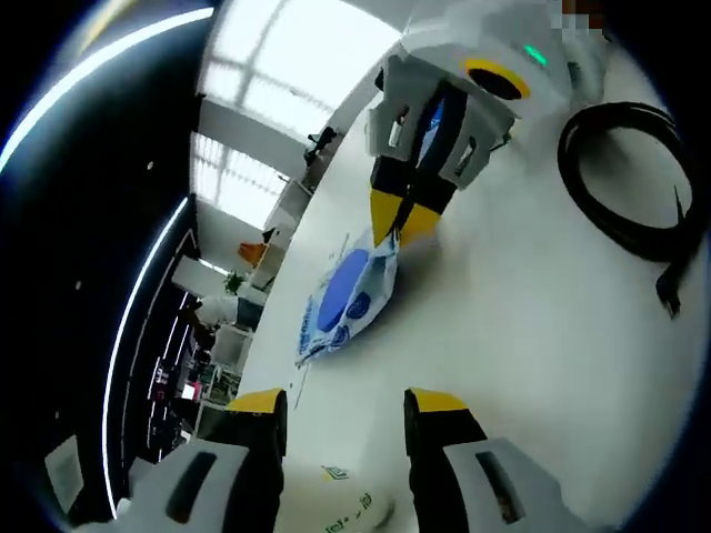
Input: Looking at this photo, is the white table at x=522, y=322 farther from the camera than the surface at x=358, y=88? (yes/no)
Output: No.
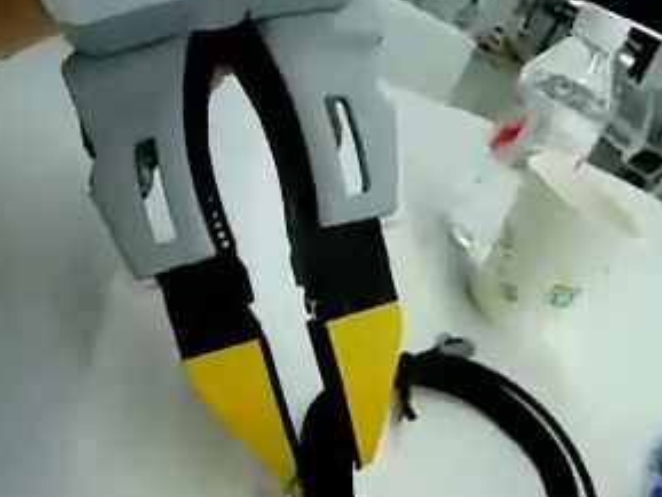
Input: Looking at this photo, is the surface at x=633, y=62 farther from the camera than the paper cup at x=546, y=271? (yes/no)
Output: Yes.
